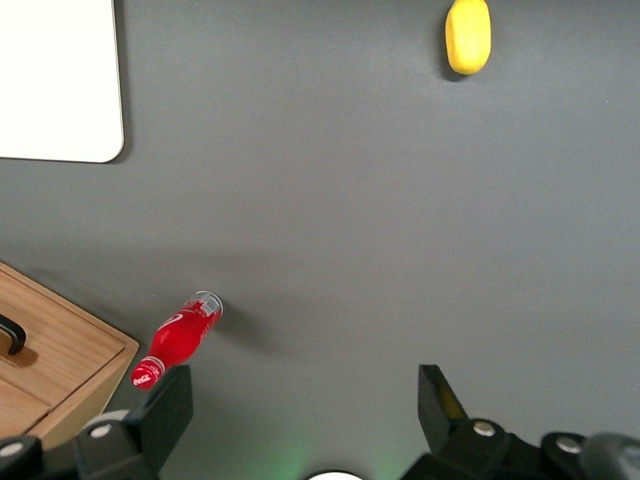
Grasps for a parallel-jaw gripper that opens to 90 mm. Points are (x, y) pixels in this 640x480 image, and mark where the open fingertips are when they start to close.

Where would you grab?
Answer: [[133, 338], [179, 375]]

